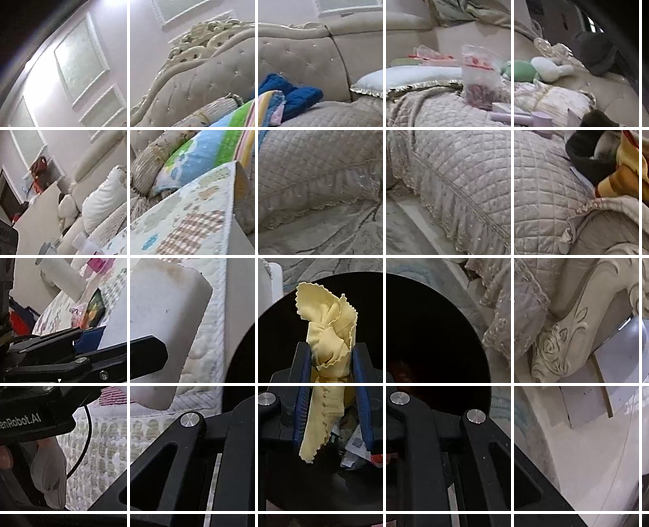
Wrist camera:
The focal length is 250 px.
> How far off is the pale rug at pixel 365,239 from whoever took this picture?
36.2 in.
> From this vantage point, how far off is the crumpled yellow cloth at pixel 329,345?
4.5 in.
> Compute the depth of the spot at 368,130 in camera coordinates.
33.5 in.
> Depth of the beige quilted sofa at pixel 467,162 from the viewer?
19.9 in.
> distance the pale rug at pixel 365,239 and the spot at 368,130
17.9 in.
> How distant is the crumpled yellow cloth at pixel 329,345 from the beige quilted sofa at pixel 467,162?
24.9 in.
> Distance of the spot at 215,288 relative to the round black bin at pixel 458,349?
9.2 in.
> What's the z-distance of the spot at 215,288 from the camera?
9.5 in.
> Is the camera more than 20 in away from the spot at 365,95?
Yep.
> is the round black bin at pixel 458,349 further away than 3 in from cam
Yep.
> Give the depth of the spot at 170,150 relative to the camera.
32.9 in.
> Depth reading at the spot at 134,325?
4.5 in.
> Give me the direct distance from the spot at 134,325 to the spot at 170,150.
44.5 in.
